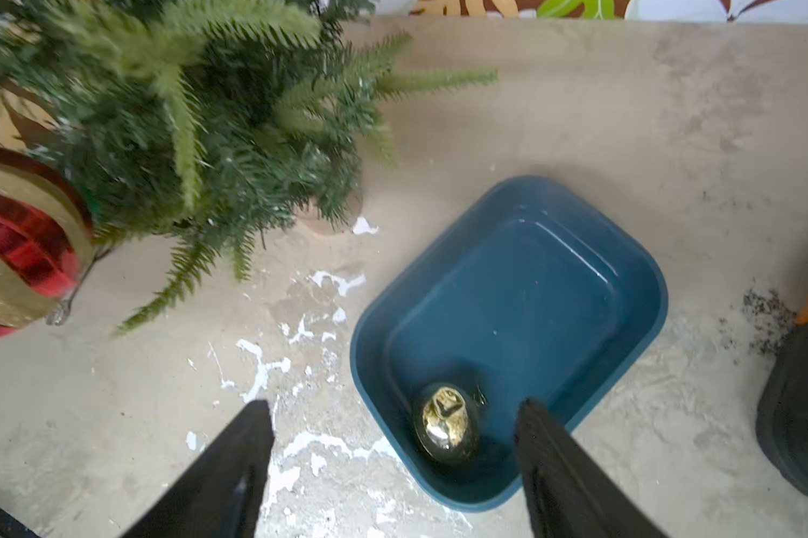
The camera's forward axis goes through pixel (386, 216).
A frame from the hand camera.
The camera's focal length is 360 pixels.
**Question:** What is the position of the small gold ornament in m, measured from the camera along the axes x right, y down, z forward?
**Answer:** 0.045, 0.154, 0.285

